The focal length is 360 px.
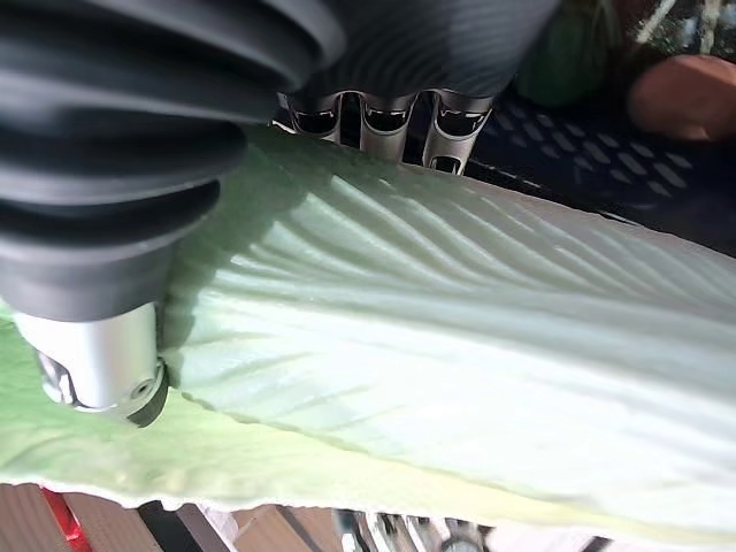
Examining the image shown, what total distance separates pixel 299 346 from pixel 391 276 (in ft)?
0.094

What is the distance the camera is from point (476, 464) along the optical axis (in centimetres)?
9.9

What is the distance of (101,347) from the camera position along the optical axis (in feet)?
0.210

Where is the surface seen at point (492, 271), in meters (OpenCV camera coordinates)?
(0.037, -0.006, 0.094)

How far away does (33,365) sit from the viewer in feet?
0.329

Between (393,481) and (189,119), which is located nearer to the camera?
(189,119)

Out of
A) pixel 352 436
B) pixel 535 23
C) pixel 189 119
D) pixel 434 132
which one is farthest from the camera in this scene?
pixel 434 132

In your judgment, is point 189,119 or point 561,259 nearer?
point 189,119

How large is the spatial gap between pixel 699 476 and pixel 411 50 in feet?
0.400

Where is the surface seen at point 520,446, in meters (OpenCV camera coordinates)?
(0.044, 0.040, 0.095)

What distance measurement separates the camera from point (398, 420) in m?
0.094

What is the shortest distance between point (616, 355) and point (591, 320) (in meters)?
0.010

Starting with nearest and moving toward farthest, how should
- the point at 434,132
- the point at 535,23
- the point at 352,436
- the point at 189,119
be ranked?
the point at 189,119 → the point at 535,23 → the point at 352,436 → the point at 434,132

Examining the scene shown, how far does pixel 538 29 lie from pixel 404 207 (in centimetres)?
4.7

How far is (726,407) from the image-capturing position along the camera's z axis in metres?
0.087

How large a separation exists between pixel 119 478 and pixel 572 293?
127 millimetres

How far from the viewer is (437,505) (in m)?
0.104

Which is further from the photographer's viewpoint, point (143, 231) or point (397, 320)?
point (397, 320)

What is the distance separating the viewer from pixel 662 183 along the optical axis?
10.66 inches

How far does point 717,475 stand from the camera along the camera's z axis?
8.7cm

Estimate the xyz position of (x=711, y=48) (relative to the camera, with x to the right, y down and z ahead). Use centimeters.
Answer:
(28.5, -19.3, 27.8)

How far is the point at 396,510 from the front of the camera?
0.104m

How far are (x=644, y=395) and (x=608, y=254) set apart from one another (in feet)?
0.125
